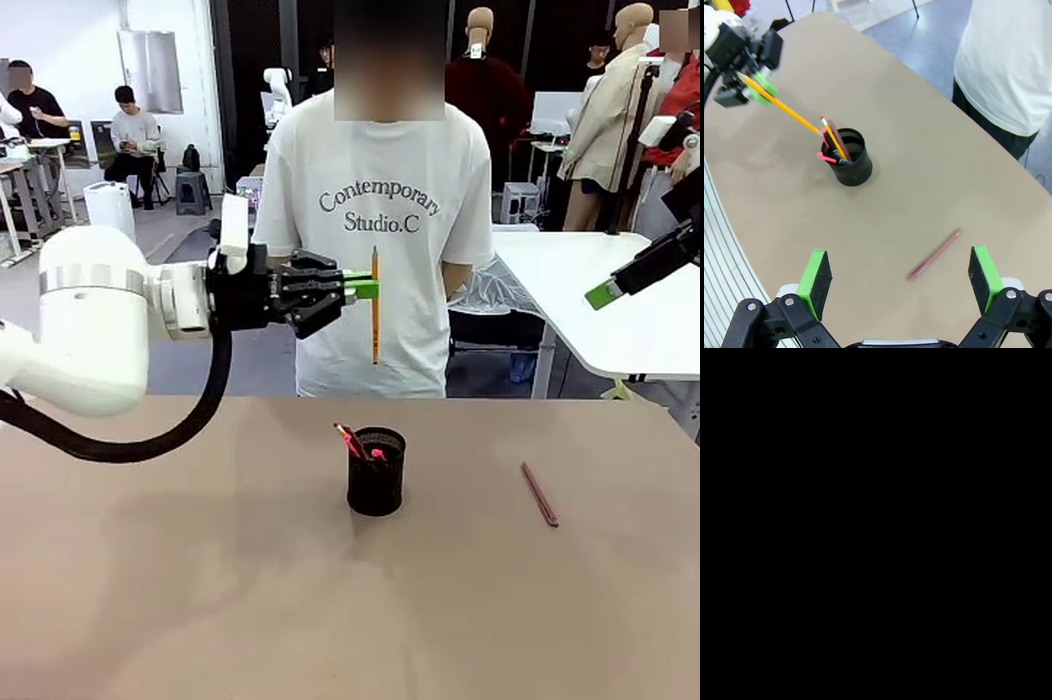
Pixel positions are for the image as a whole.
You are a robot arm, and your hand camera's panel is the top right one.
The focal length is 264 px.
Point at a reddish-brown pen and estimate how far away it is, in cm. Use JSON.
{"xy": [935, 254], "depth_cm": 48.1}
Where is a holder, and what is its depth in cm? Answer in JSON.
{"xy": [852, 167], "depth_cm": 47.6}
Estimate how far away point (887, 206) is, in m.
0.528
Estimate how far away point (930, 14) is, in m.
2.166
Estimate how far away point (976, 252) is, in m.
0.122
